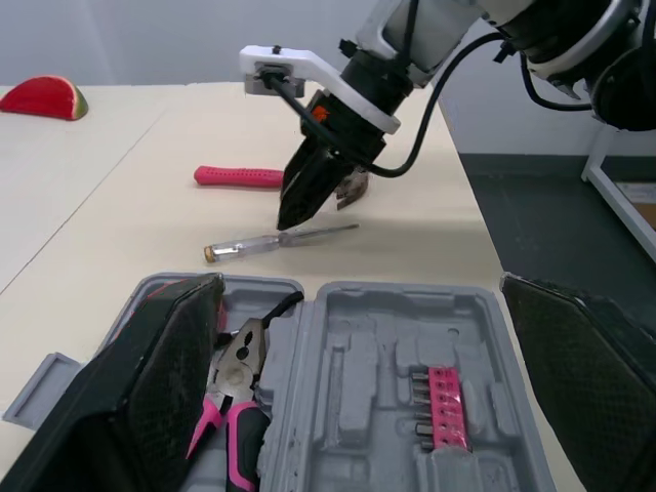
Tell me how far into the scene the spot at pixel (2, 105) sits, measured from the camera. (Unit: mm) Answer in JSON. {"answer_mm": 581}
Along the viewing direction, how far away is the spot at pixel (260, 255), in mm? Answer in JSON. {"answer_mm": 330}
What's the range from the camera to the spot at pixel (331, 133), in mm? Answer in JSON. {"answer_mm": 273}
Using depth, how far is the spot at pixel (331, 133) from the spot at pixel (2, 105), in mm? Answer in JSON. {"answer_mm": 583}
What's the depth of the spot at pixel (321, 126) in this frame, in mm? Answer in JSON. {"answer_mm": 272}
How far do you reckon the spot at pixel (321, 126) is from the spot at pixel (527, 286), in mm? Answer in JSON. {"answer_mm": 209}
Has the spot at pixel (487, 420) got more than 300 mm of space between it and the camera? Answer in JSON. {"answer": false}
